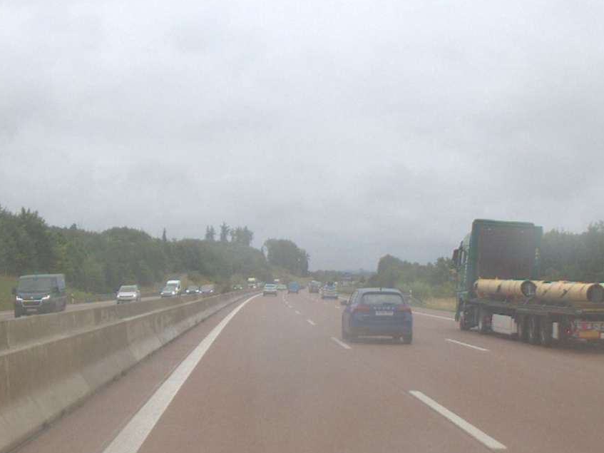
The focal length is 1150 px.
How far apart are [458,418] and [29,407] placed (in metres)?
5.11

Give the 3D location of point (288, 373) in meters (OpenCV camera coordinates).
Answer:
(-0.24, 2.44, 19.97)

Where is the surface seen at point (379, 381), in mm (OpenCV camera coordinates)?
(1269, 2420, 18824)

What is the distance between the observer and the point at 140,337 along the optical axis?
23.2 m

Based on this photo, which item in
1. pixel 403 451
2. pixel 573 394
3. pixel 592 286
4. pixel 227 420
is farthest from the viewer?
pixel 592 286

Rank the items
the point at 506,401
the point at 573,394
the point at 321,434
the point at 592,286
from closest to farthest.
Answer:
1. the point at 321,434
2. the point at 506,401
3. the point at 573,394
4. the point at 592,286

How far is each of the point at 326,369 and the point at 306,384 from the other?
3232 mm

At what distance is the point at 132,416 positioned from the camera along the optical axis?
13259mm

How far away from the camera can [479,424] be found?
13.1m

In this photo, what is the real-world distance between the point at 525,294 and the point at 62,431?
2426cm

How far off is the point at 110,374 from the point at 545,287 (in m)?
18.8

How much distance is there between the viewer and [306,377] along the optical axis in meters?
19.1

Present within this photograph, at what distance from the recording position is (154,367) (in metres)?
21.3

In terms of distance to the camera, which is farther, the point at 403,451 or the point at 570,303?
the point at 570,303

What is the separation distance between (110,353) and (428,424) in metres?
6.87

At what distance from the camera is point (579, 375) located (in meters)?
20.5

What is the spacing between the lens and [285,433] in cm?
1207

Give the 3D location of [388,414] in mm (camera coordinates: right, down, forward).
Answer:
(1060, 2184, 14002)

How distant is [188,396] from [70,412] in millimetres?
2728

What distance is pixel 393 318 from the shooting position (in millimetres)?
29739

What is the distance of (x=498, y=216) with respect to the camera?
41.6m

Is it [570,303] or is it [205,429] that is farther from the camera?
[570,303]

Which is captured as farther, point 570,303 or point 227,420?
point 570,303
